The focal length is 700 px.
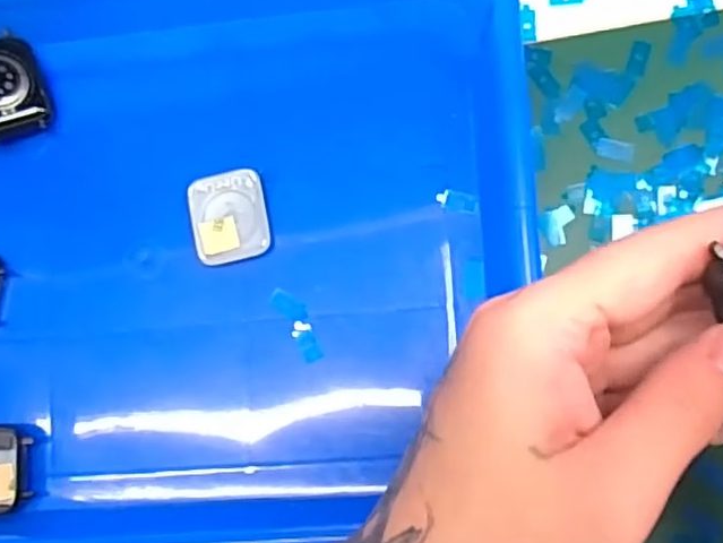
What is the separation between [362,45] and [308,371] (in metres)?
0.14

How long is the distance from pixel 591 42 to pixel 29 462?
0.30 metres

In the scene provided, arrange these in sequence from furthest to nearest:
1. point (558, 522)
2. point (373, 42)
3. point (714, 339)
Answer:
point (373, 42)
point (714, 339)
point (558, 522)

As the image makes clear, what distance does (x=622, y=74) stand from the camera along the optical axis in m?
0.31

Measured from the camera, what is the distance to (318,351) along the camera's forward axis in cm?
29.7

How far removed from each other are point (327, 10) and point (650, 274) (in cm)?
21.1

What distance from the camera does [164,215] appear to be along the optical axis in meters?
0.33

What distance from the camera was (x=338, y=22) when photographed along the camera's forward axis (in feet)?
1.06

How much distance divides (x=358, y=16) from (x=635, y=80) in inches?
4.83

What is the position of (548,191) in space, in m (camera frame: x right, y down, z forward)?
(0.080, -0.033, 0.302)

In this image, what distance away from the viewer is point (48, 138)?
0.34 m

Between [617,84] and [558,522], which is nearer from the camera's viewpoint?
[558,522]

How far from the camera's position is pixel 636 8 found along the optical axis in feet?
1.02

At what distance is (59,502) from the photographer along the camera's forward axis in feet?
0.97

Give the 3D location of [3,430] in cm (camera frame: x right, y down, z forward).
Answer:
(-15.6, 7.1, 30.7)

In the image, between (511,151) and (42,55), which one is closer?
(511,151)

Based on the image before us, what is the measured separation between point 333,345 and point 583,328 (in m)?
0.15

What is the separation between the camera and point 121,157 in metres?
0.34

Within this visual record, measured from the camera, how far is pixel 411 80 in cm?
31.5

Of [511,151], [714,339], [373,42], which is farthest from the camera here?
[373,42]

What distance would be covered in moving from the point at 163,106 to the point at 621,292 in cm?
24.5

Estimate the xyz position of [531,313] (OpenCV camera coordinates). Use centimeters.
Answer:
(4.0, 1.0, 16.2)

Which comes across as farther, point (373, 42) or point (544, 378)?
point (373, 42)
